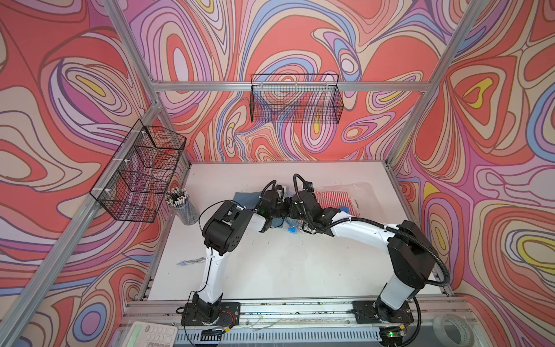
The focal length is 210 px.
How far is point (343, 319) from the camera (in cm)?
74.1
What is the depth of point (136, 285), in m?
0.824
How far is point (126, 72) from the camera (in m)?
0.783
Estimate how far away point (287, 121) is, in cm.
108.8
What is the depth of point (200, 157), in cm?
124.0
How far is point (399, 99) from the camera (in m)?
0.983
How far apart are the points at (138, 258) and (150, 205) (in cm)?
24.7
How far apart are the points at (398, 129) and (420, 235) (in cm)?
79.8
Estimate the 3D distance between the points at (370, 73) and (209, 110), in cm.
74.3
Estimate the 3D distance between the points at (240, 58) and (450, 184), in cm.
96.5
